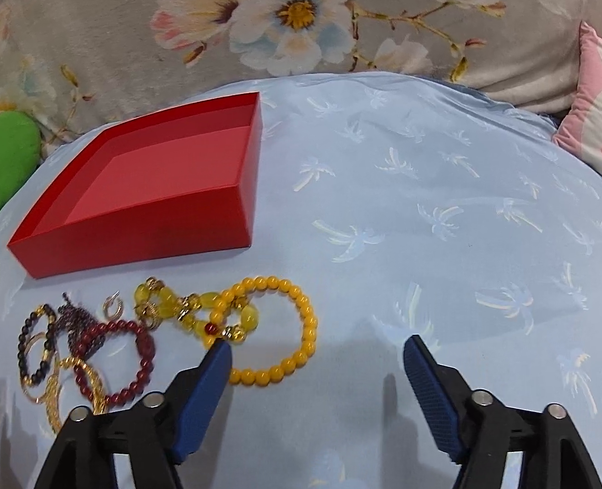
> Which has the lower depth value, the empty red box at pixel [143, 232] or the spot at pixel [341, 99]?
That's the empty red box at pixel [143, 232].
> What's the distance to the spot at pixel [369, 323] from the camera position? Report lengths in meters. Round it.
I'd say 0.15 meters.
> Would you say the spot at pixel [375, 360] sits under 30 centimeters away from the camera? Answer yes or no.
Yes.
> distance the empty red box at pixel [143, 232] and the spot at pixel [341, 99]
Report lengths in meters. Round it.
Roughly 0.33 meters.
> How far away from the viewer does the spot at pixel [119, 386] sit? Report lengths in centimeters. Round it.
Its depth is about 13 centimeters.
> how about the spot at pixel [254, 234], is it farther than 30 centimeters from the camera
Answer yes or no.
No.
